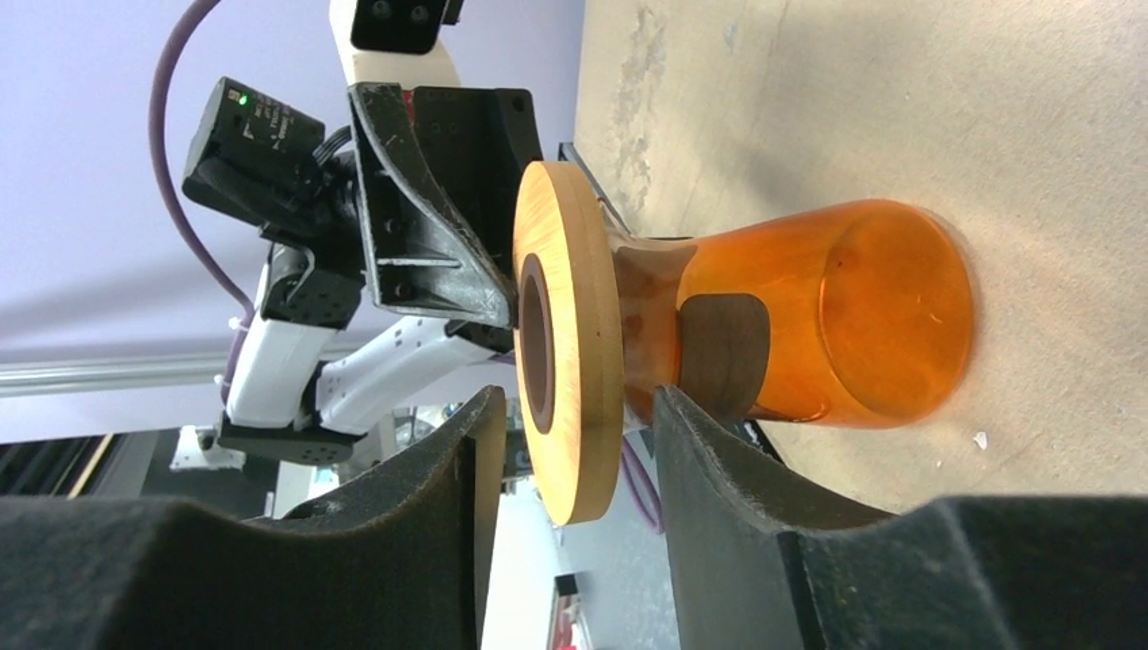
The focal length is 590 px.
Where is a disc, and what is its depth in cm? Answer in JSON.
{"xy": [567, 335], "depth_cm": 15.3}
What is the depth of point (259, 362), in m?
0.458
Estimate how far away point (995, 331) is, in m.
0.189
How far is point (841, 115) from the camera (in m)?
0.251
